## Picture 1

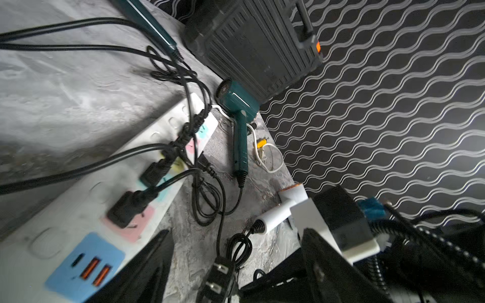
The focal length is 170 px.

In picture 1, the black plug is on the left.
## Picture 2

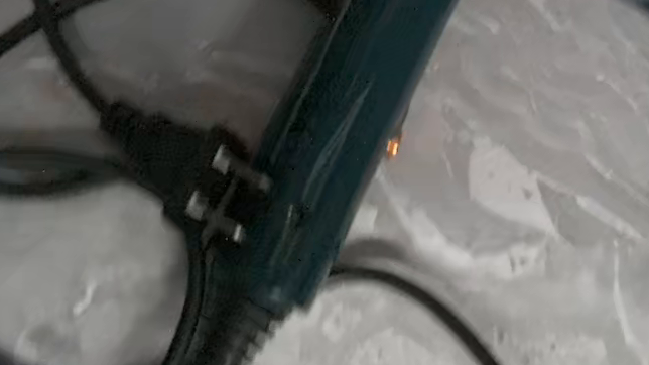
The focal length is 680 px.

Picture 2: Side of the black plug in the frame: left.
